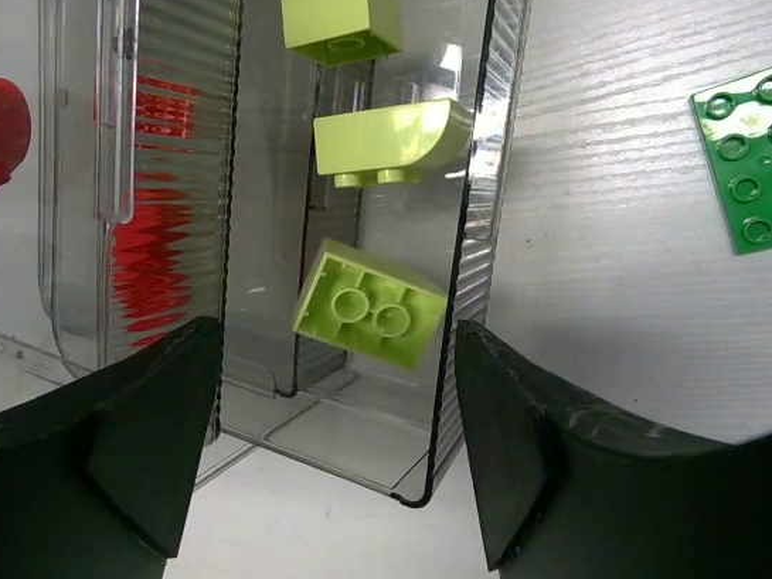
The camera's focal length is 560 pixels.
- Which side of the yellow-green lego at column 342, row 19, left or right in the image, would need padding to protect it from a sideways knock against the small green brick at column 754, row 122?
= right
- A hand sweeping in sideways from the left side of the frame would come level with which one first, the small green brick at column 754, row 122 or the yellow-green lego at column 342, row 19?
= the yellow-green lego
